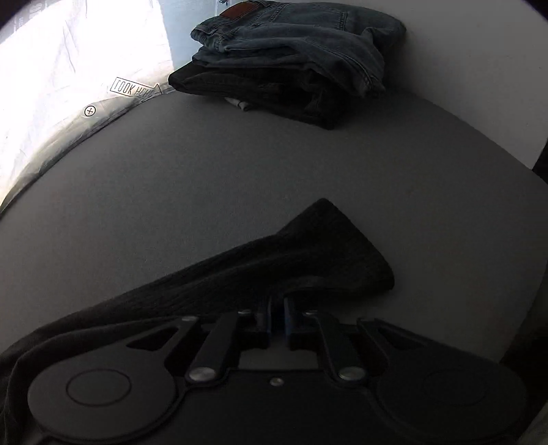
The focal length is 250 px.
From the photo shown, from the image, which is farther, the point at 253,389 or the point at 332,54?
the point at 332,54

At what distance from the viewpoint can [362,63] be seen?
26.4 cm

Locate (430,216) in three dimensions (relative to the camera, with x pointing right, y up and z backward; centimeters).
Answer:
(15.1, 2.2, -22.5)

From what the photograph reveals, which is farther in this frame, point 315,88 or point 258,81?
point 258,81

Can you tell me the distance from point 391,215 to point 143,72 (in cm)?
61.2

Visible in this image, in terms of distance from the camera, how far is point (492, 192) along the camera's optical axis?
0.24 metres

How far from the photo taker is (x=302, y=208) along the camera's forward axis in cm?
24.5

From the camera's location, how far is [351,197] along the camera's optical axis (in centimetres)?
24.7

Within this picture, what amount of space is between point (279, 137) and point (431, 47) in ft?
1.06

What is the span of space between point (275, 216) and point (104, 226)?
21.2 cm

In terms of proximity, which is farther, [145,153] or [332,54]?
[145,153]

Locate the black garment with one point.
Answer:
(308, 253)

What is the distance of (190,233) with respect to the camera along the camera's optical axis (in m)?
0.24

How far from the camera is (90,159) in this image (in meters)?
0.37

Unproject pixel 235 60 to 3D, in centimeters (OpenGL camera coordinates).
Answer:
(-7.2, 28.5, -33.4)

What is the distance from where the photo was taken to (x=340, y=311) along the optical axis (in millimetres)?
164

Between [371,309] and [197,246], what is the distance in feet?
0.53

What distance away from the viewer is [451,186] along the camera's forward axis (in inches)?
9.67
